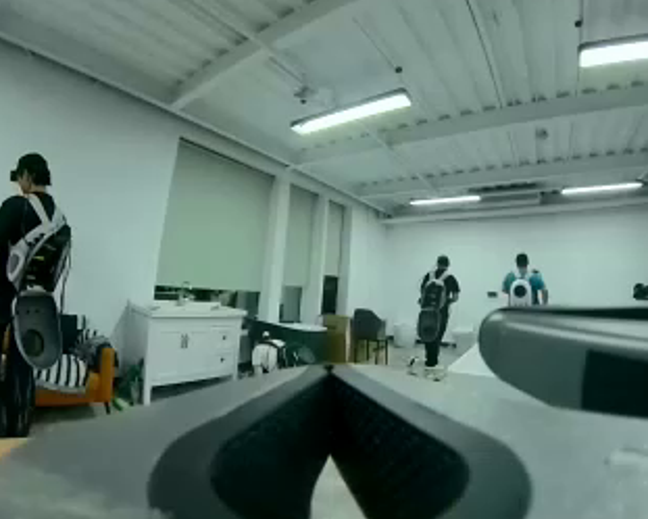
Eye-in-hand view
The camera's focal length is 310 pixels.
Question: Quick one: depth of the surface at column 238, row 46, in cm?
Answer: Estimated at 193 centimetres.

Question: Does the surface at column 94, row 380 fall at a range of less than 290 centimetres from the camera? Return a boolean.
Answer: true

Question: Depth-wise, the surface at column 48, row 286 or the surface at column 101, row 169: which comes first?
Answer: The nearer one is the surface at column 48, row 286.

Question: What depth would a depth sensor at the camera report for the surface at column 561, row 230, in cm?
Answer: I'd say 417 centimetres.

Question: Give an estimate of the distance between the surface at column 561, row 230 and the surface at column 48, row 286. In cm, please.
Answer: I get 589 centimetres.

